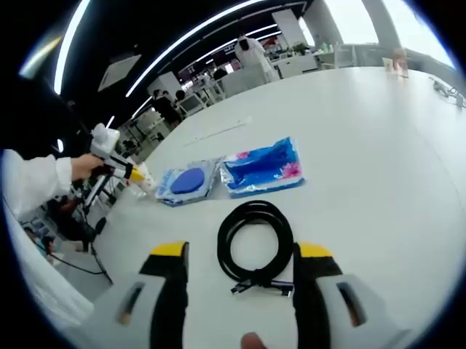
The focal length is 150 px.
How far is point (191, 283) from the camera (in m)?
0.169
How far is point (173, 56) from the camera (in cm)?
369.1
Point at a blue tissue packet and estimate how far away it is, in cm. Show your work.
Pixel: (271, 169)
Edges: (221, 179), (298, 160)
Size in the image = √((298 - 221)² + (179 - 160)²) = 79 px
Physical size ≈ 13.6 cm
Depth = focal length · physical size / size in the image = 150 · 13.6 / 79 = 25.8 cm
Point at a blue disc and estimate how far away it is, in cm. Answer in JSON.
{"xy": [190, 181], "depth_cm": 34.3}
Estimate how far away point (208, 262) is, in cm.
18.6
